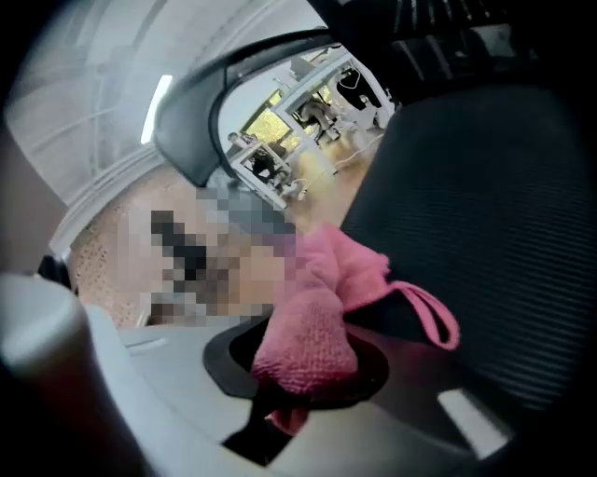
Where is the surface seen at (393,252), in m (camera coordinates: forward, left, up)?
(0.096, -0.071, -0.013)

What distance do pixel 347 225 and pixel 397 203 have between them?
5.4cm

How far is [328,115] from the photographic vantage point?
1.397 m

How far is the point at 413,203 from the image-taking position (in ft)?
0.320

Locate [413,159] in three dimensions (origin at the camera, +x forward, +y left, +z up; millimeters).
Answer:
(114, -121, 81)

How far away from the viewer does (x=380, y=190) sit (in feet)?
0.436

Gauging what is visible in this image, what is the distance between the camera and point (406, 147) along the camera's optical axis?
0.422ft

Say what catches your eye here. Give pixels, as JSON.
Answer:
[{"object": "cloth", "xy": [312, 326]}, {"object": "seat mesh", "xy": [484, 213]}]

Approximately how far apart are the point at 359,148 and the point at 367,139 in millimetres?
148

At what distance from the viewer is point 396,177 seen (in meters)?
0.123

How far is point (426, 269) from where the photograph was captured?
0.236ft

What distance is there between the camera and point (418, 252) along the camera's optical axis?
0.080m

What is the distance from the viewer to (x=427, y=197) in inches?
3.52
